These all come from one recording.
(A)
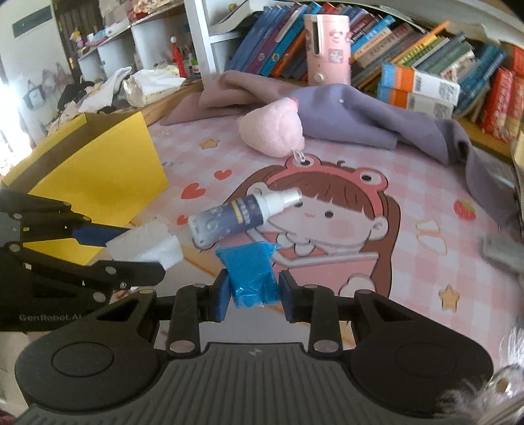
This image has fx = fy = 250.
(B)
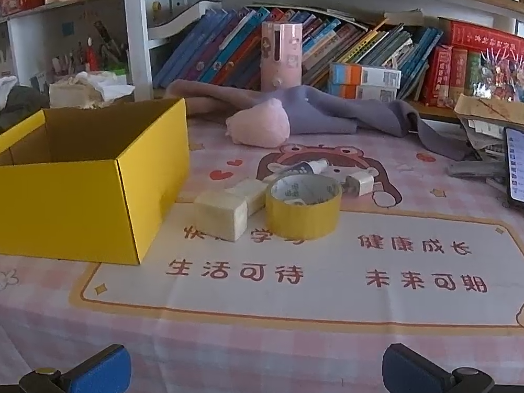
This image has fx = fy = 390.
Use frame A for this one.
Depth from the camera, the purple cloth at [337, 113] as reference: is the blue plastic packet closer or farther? closer
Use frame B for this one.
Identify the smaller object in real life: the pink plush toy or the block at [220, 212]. the block
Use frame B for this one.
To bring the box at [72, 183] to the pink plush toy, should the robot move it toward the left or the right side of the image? right
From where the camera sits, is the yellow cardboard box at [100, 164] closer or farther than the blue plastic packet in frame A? farther
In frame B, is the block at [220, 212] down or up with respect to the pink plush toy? down
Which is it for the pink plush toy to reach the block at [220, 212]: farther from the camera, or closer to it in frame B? closer
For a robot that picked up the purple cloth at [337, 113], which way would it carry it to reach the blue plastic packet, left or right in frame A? left
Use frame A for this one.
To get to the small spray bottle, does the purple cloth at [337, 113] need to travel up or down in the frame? down
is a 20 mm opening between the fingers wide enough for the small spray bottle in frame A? no
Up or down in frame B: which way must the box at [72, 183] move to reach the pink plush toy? up
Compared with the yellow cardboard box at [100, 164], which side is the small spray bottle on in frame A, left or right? right
